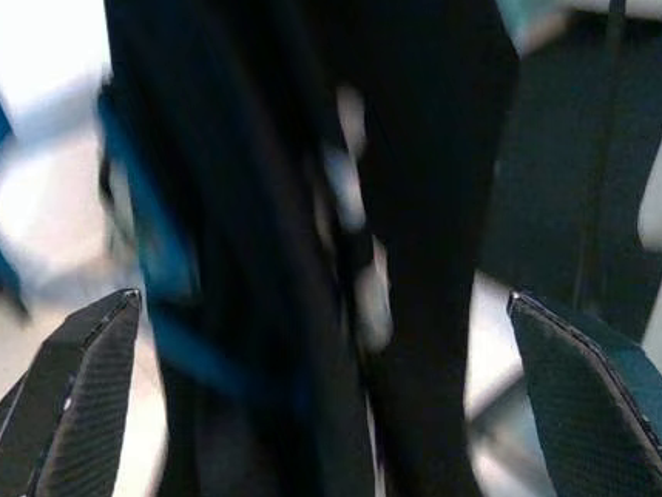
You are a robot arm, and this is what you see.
Query: Between pixel (656, 490) and pixel (337, 165), which is nearer the lens?
Result: Pretty sure it's pixel (656, 490).
Query: how far away is pixel (656, 490) from pixel (644, 392)
Result: Somewhere around 0.015m.
Query: What's the camera's distance to pixel (625, 466)?
Result: 0.084m or so.
Query: How far from the camera would you say pixel (51, 486) is?
Result: 0.070m.
Query: What's the camera depth reading for pixel (644, 392)?
Result: I'd say 0.088m.
Query: How far from the camera would you say pixel (653, 406) is?
Result: 0.085m from the camera.
Query: Camera-to-pixel (122, 358) range?
Result: 0.097m from the camera.
